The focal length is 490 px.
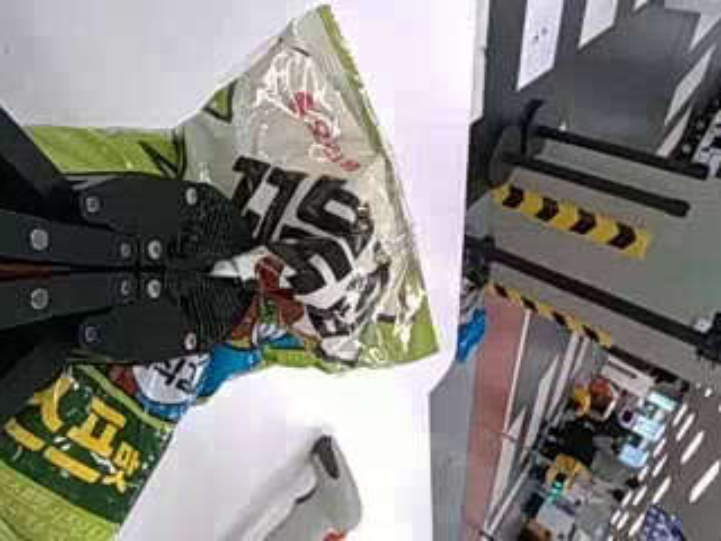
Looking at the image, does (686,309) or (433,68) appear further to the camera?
(686,309)

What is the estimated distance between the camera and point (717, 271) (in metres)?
1.966

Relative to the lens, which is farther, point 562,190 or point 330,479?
point 562,190

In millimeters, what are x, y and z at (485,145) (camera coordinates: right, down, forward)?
(591, -590, 2252)

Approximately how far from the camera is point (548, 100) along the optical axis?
2.618 metres

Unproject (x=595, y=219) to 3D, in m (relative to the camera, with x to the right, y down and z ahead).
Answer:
(1.111, -0.240, 2.210)

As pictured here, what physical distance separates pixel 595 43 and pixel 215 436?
3.254m

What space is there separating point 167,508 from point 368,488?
0.498 metres

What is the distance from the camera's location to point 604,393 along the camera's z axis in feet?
30.629

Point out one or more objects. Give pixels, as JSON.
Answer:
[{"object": "snack bag", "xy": [363, 300]}]

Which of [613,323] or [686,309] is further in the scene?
[613,323]

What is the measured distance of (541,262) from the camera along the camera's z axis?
249.6 cm

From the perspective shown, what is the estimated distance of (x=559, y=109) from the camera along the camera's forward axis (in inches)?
110.54

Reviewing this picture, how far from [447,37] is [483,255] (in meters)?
1.342

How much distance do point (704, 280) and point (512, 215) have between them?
91.4 centimetres

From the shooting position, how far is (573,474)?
763.9 cm

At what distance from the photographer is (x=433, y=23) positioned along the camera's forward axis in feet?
1.370

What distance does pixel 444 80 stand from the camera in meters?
0.465
